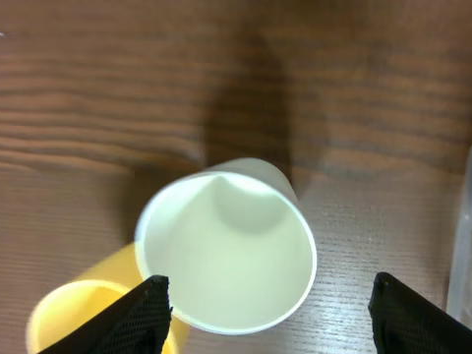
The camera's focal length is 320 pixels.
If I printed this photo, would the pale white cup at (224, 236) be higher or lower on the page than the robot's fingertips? higher
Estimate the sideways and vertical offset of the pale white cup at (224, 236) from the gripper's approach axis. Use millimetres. left: 25 millimetres, then down: 55 millimetres
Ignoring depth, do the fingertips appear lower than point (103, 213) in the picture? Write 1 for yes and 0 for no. 1
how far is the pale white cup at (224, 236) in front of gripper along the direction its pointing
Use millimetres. 101 millimetres
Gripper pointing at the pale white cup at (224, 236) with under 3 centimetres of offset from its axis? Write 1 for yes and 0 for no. 0
